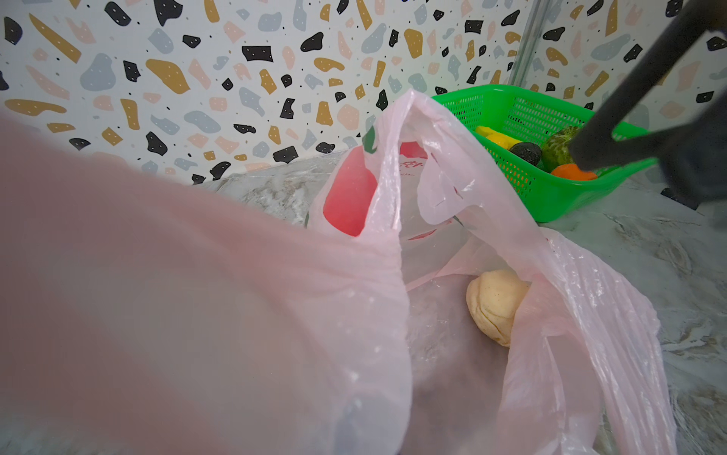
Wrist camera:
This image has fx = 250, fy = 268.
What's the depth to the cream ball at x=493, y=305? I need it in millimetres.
Around 266 millimetres.
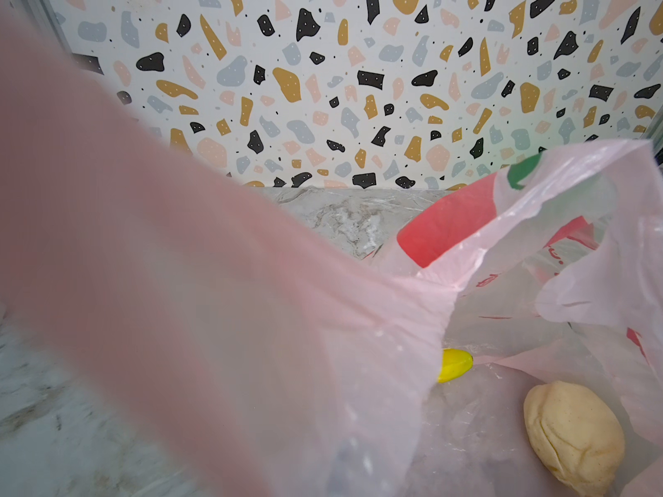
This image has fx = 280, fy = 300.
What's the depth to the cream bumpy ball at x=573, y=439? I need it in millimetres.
Around 213 millimetres.
